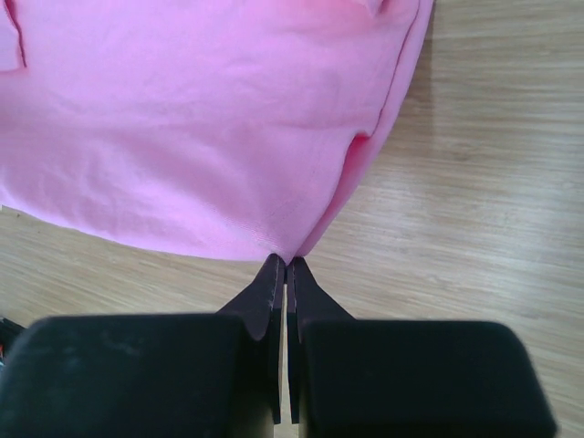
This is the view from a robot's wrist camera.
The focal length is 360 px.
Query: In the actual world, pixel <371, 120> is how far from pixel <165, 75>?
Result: 19.7 cm
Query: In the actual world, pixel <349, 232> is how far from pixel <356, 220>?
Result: 1.2 cm
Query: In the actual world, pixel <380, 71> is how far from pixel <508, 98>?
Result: 7.8 cm
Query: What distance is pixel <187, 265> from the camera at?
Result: 37.6 cm
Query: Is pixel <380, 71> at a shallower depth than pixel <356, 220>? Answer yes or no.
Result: yes
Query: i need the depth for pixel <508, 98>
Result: 21.0 cm
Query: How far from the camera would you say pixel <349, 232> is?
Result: 28.2 cm
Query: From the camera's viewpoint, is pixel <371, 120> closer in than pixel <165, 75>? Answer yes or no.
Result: yes
